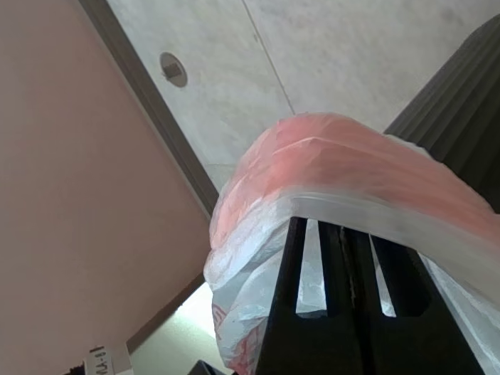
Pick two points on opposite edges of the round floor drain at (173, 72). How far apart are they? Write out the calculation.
Physical size ≈ 5.9 cm
Edges: (164, 52), (181, 87)
Apparent size = √((181 − 164)² + (87 − 52)²) = 39 px
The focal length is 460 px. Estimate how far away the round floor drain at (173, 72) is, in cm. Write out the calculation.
Depth = focal length × physical size / apparent size = 460 × 5.9 / 39 = 69.6 cm
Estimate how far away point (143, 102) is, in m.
0.799
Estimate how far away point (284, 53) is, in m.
0.543
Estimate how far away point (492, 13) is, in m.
0.369
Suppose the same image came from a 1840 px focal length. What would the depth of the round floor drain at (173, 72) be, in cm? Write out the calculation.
Depth = focal length × physical size / apparent size = 1840 × 5.9 / 39 = 278.4 cm
